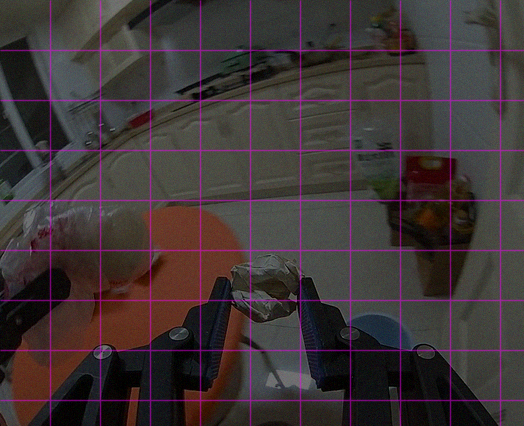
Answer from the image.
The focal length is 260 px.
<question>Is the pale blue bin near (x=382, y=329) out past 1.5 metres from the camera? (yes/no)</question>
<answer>No.</answer>
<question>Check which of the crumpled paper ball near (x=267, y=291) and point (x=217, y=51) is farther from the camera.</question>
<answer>Point (x=217, y=51).</answer>
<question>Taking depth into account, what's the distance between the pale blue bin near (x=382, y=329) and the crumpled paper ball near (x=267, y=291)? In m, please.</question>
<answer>0.72 metres.</answer>
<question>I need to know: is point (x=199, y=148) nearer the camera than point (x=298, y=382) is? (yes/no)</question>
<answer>No.</answer>
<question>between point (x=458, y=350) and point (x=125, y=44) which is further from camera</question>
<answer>Point (x=125, y=44).</answer>
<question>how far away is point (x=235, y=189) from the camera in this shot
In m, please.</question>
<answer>1.81 metres.</answer>
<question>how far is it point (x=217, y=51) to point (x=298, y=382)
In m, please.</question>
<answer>2.16 metres.</answer>
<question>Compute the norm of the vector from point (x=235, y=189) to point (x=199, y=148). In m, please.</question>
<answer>0.39 metres.</answer>
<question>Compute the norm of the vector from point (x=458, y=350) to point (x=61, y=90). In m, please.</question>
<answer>2.96 metres.</answer>
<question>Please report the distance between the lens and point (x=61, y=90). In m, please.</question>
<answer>1.55 metres.</answer>
